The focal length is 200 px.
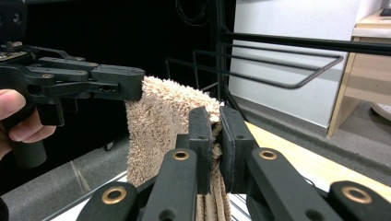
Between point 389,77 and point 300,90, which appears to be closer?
point 389,77

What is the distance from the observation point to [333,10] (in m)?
1.05

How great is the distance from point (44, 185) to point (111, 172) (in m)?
0.42

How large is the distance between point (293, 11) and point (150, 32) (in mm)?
878

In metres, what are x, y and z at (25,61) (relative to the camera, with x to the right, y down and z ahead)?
(-0.134, -0.040, 0.157)

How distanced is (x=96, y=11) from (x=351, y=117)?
6.107ft

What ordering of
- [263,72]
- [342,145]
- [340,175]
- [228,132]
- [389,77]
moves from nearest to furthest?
[228,132], [340,175], [389,77], [342,145], [263,72]

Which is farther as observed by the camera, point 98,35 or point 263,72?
point 263,72

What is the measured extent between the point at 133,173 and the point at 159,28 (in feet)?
4.06

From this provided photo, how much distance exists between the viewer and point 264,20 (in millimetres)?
1347

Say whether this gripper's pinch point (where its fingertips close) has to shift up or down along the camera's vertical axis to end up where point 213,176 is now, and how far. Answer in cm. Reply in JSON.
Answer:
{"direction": "down", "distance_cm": 2.2}

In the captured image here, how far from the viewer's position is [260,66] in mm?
1545

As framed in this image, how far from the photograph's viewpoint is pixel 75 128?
4.209 ft

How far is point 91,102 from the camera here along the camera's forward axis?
127.8 cm

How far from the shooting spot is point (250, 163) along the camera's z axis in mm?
73

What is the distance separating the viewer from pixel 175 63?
1.45 metres

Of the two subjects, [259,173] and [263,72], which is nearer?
[259,173]

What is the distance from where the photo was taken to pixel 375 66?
1.05m

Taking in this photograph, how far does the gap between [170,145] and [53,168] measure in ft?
4.90

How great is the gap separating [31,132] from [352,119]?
186.9cm

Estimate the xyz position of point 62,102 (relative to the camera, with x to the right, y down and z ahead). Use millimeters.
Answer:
(-117, -7, 176)

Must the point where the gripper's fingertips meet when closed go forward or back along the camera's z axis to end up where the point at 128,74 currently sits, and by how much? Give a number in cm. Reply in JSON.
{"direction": "forward", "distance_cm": 4.8}

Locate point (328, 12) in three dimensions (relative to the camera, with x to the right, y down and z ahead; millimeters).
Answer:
(721, -535, 1074)

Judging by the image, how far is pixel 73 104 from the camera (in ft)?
0.60

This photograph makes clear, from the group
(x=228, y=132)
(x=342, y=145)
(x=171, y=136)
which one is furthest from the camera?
(x=342, y=145)

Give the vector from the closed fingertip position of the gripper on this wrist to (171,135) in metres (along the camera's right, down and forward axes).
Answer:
(-0.028, 0.011, 0.045)

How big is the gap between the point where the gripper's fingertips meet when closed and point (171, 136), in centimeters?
5.3
